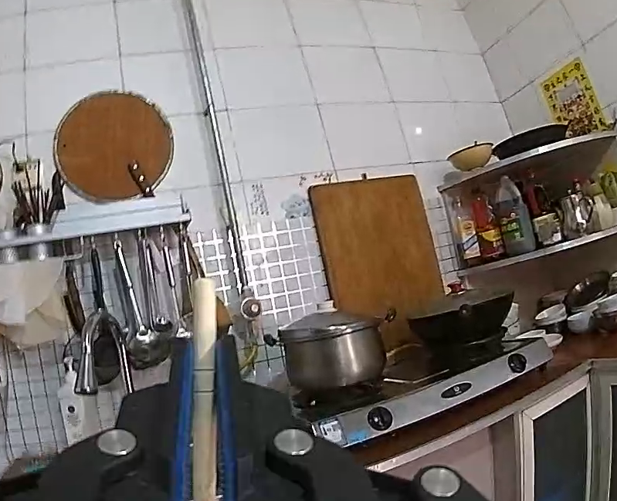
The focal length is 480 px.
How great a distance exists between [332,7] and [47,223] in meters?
1.377

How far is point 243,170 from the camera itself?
1.480 metres

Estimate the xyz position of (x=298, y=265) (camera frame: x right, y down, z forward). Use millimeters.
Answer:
(-31, 45, 1481)

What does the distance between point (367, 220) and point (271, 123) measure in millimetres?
453

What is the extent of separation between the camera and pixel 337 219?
154.3 centimetres

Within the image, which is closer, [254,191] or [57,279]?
[57,279]

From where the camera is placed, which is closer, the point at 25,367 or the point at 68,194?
the point at 25,367

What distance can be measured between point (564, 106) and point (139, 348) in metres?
1.779

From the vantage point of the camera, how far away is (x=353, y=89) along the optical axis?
1705 mm

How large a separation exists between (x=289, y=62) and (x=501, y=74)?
40.41 inches

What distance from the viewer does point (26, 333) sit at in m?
1.037

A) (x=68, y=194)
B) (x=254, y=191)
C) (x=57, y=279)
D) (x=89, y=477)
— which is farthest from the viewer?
(x=254, y=191)

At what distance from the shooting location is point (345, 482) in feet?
0.232

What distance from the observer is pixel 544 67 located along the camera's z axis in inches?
67.33

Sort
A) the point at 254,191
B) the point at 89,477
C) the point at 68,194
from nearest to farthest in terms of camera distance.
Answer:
the point at 89,477
the point at 68,194
the point at 254,191

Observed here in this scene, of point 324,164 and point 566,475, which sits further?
point 324,164

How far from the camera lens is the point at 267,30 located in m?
1.627

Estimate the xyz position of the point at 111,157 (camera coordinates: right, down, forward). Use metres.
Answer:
(-0.583, -0.281, 1.317)

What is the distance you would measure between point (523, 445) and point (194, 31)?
1.601 metres

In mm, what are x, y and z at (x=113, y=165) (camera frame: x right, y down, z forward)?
(-576, -254, 1315)

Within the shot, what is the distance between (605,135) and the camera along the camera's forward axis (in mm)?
1429

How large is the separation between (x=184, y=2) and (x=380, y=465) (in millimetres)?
1582

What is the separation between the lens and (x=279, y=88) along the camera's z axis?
5.218 ft
